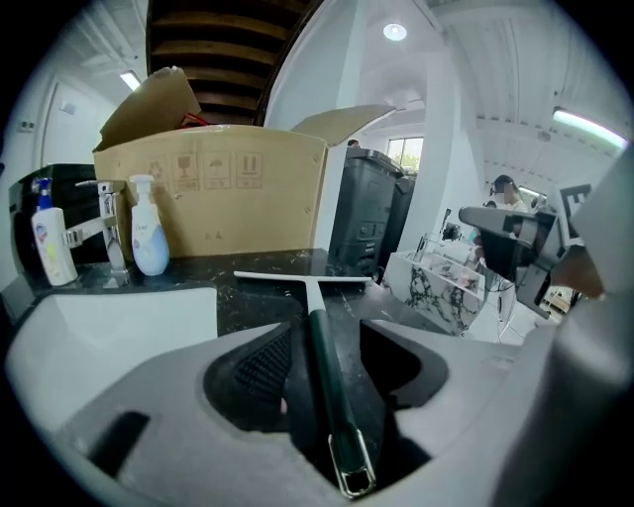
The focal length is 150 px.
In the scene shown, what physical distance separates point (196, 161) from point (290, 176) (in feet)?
0.60

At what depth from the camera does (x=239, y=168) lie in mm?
236

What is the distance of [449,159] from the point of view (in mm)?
750

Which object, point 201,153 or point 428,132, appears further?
point 428,132

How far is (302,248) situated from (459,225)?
581.8 centimetres

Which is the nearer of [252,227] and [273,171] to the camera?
[273,171]

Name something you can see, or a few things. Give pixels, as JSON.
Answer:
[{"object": "handle", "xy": [323, 367]}]

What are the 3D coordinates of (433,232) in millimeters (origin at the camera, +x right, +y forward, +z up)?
(823, 941, 142)

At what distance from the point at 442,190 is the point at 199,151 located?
1272 millimetres

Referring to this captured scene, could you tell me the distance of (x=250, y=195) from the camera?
0.897 feet

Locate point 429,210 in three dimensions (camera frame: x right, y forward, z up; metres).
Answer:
(0.797, 0.939, 0.303)

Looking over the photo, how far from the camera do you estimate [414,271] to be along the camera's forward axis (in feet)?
1.99

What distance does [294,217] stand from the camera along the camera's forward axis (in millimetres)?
353

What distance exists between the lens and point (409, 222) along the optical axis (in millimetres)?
1086

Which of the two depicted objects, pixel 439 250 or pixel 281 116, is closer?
pixel 281 116

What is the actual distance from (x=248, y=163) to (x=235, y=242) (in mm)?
168

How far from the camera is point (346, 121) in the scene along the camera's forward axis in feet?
1.16

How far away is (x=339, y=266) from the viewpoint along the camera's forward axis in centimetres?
34.9
